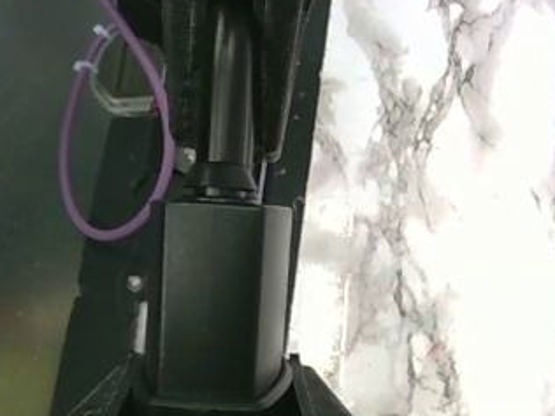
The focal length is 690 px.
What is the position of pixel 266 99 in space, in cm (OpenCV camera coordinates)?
(-0.2, -1.8, 11.9)

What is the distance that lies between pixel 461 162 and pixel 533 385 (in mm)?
148

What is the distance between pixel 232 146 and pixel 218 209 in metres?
0.012

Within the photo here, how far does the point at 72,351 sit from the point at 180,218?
399mm

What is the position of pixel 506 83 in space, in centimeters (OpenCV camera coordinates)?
(14.9, -8.0, 46.8)

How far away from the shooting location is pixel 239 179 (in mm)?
111

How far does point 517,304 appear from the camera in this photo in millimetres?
406

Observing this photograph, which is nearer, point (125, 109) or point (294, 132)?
point (294, 132)

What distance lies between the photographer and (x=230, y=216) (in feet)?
0.351

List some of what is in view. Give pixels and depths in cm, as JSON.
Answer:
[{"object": "black rectangular padlock", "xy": [213, 308], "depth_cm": 10.7}]

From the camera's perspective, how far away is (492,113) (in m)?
0.462

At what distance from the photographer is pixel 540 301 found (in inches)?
15.88

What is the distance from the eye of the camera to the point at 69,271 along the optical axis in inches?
19.63

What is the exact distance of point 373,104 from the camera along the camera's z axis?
0.489 m

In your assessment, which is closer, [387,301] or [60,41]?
[387,301]

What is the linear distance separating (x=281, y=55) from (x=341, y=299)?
331mm

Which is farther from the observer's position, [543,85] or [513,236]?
[543,85]

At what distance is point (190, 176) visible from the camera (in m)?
0.112
